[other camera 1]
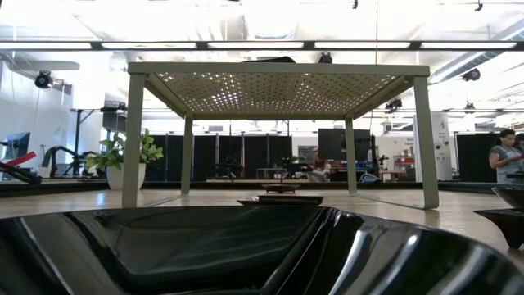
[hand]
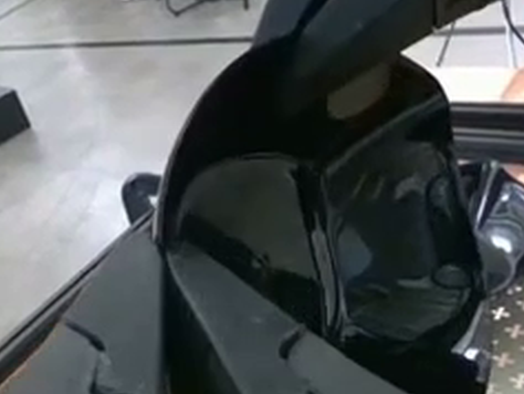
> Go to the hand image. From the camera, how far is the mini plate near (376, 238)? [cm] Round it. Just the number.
16
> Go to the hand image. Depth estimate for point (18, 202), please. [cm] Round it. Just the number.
269
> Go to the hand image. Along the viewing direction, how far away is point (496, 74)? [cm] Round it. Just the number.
82
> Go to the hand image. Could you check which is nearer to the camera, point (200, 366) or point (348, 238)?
point (200, 366)
